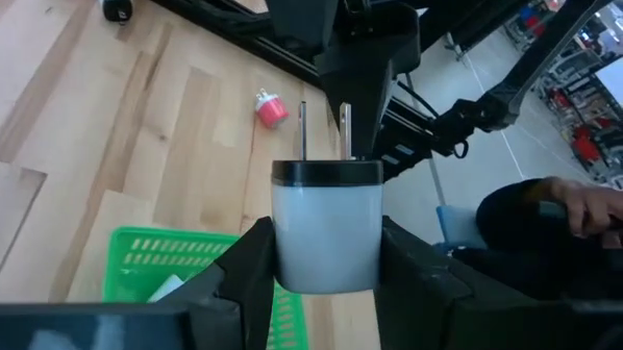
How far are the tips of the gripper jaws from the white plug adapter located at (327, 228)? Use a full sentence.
The gap from the gripper tips to the white plug adapter located at (327, 228) is around 2.7 centimeters.

